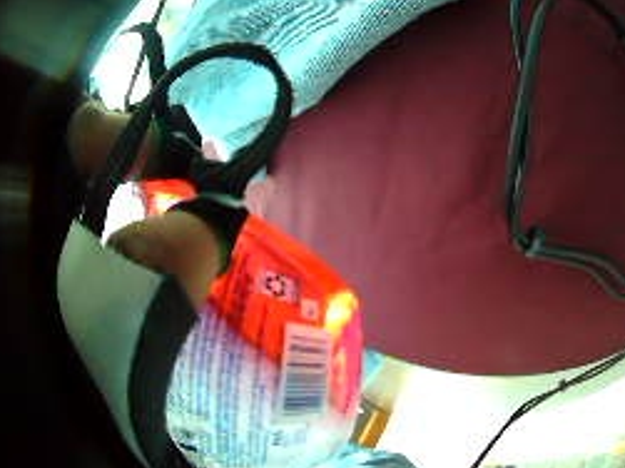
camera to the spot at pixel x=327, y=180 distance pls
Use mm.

146 millimetres.

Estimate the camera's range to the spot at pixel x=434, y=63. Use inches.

2.1 inches.

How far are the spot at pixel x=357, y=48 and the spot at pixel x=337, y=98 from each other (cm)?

4.1 centimetres.

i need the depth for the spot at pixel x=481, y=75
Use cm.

4.3 centimetres.

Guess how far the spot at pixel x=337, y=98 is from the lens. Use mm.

103 millimetres.

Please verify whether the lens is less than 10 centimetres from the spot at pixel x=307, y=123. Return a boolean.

False

